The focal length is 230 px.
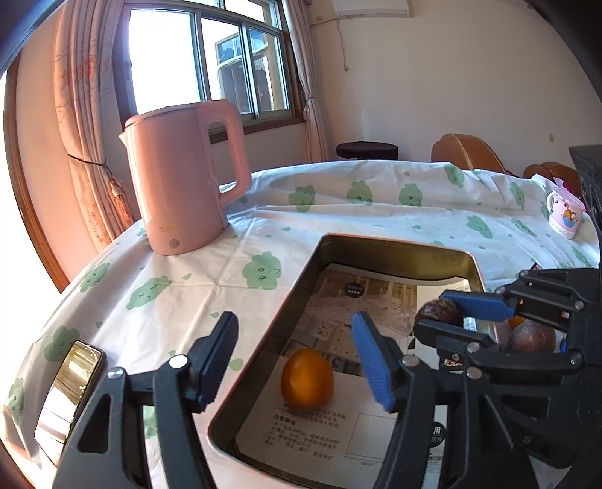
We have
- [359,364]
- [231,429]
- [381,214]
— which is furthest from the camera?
[381,214]

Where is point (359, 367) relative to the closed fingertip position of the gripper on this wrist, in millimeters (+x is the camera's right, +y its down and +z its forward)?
(47, 44, 17)

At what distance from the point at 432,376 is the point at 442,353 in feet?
0.17

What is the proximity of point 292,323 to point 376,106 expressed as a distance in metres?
2.54

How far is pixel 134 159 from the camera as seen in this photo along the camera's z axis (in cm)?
24.1

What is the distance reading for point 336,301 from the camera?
0.669 ft

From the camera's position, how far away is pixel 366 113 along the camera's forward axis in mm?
2014

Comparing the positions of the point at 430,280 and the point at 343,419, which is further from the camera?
the point at 430,280

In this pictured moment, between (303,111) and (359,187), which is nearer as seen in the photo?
(359,187)

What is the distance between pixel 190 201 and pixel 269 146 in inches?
61.97

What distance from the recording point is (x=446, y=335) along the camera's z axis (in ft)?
0.34

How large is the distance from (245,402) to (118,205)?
0.86 meters

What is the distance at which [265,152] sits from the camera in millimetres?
1617

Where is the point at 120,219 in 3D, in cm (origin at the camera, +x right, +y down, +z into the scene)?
(-65.7, -14.2, 67.8)

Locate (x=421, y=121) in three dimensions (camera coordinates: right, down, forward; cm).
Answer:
(131.1, -140.1, 179.4)

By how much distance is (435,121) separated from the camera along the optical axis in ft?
5.65

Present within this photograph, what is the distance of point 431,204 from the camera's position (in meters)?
0.34

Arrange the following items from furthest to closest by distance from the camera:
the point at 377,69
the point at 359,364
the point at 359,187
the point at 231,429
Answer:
the point at 377,69, the point at 359,187, the point at 359,364, the point at 231,429

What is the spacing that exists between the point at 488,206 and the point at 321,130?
211.9cm

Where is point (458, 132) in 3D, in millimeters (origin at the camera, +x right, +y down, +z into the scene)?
(1686, -1288, 1652)

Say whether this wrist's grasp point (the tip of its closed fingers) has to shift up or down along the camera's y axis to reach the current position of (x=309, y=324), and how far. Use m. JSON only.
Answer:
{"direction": "down", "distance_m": 0.021}

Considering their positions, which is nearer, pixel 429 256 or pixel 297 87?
pixel 429 256

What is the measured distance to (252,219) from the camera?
36.7cm

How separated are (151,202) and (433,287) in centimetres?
36.6

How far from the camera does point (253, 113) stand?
1528mm

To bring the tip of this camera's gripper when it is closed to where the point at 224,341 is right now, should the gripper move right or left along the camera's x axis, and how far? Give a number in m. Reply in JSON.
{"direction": "left", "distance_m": 0.030}

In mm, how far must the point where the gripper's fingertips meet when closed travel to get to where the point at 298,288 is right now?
42
